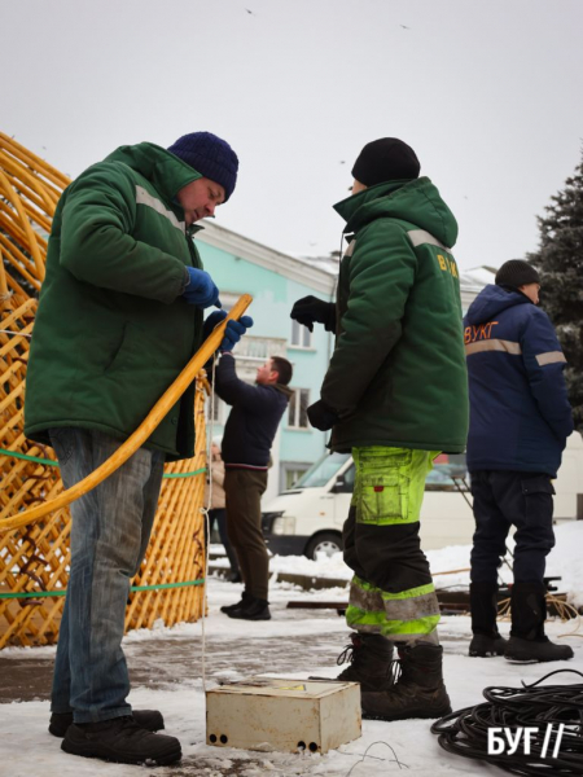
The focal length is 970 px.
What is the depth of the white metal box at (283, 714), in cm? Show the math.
Endpoints: (205, 712), (361, 716)
True size ≈ 39.7 cm
Apparent size = √((361 − 205)² + (716 − 712)²) = 156 px
Depth = focal length × true size ÷ apparent size = 970 × 39.7 ÷ 156 = 246.9 cm
